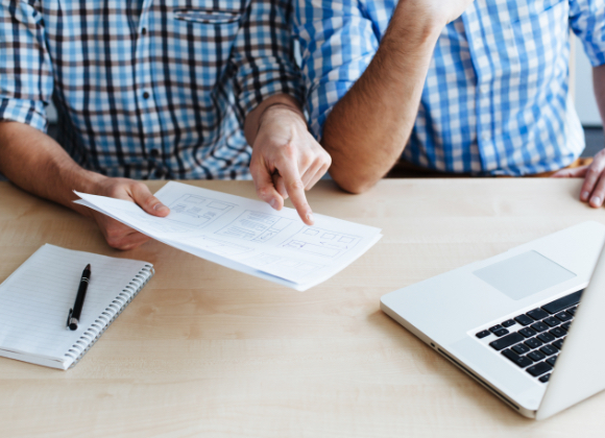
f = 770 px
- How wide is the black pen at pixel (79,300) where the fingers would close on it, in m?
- ~0.009 m
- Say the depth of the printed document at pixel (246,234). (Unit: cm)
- ~95.6 cm
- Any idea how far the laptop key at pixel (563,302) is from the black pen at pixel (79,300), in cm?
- ~54.8 cm
